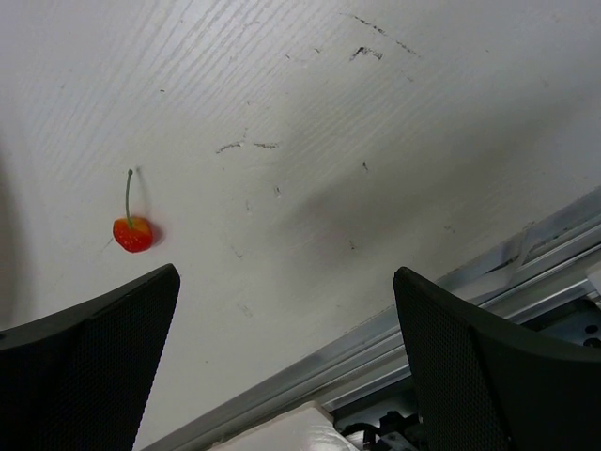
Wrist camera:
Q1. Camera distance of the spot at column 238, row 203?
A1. I'd say 22 cm.

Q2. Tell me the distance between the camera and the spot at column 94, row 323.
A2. Close to 9 cm.

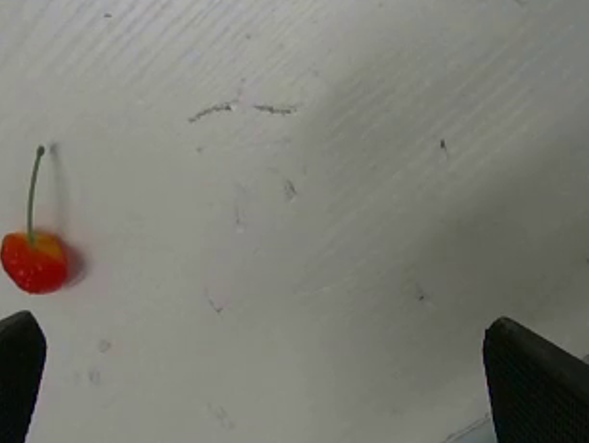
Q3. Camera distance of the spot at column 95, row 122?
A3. I'd say 26 cm.

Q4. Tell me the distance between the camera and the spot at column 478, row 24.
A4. Close to 22 cm.

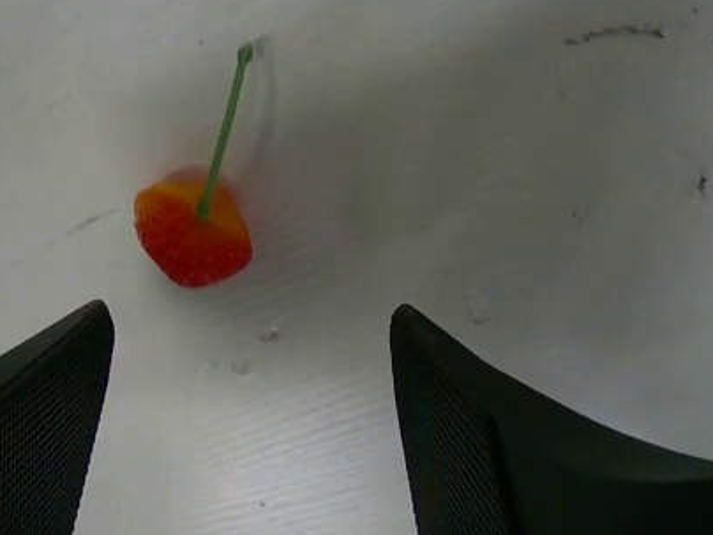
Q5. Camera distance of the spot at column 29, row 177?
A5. I'd say 14 cm.

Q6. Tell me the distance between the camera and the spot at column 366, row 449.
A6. Close to 20 cm.

